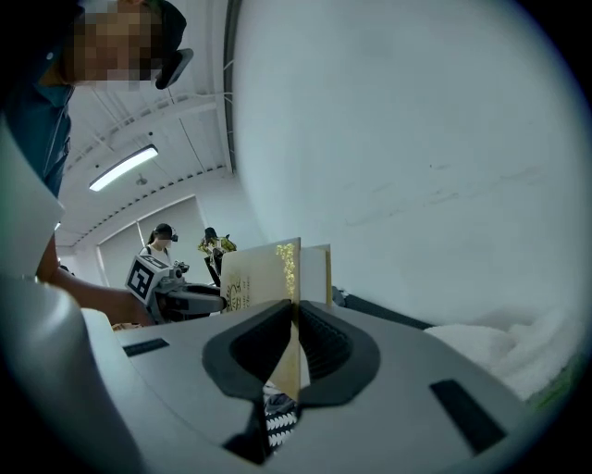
### Pixel (206, 207): how much farther than pixel (232, 154)?
0.461 metres.

### What is the depth value of pixel (372, 233)?
0.340 metres.

### What's the straight distance from pixel (232, 154) over to pixel (353, 146)?
2.815 metres.

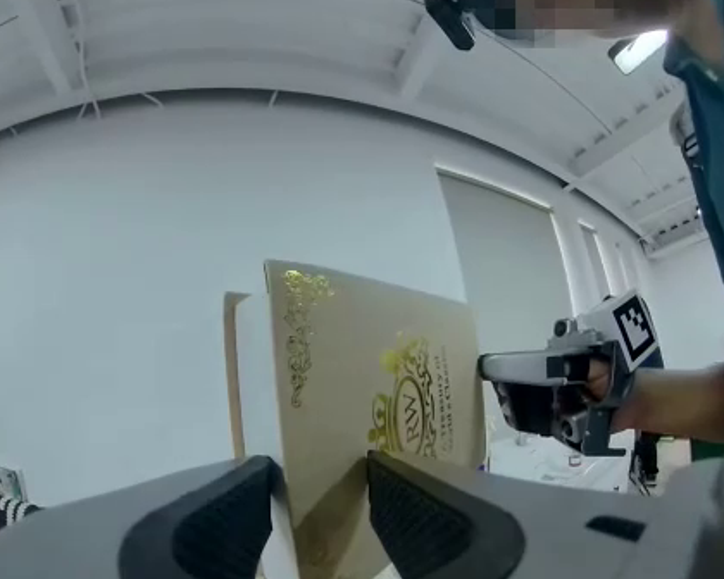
### What is the depth value of pixel (400, 114)?
1.604 metres.

### What's the straight distance from pixel (400, 114) over to pixel (121, 392)?
2.105 metres.

